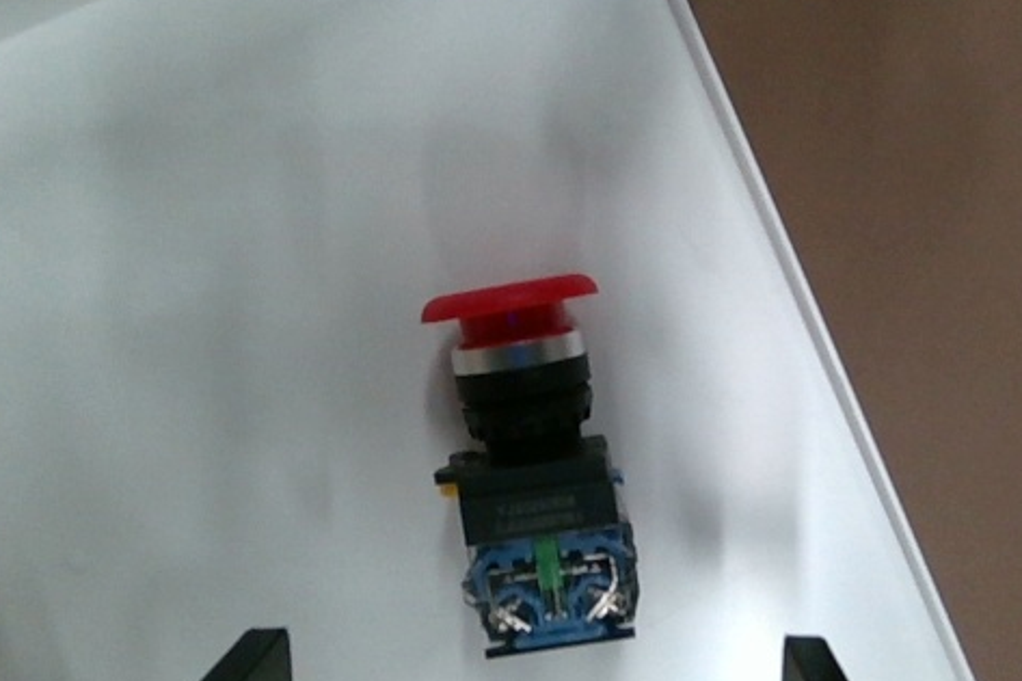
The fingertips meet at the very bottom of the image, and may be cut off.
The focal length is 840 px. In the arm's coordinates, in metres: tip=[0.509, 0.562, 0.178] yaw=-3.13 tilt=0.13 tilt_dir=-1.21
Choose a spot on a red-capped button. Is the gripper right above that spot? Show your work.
Red-capped button: pixel (530, 478)
Spot straight below the gripper: (553, 623)
Error right in the picture ≈ -0.005 m
Error up in the picture ≈ 0.032 m
Picture right, in the arm's axes = (cos(yaw), sin(yaw)) = (cos(-3.13), sin(-3.13)) = (-1.000, -0.012)
Picture up, in the arm's axes = (-sin(yaw), cos(yaw)) = (0.012, -1.000)
Move = error right × picture right + error up × picture up = -0.005 × (-1.000, -0.012) + 0.032 × (0.012, -1.000) = (0.005, -0.032) m
Goal = tip + move = (0.509, 0.562) + (0.005, -0.032) = (0.514, 0.530) m
Distance to move = √(0.005² + (-0.032)²) = 0.032 m
Lined up (within 0.02 m)? 0.032 ≥ 0.02, so no
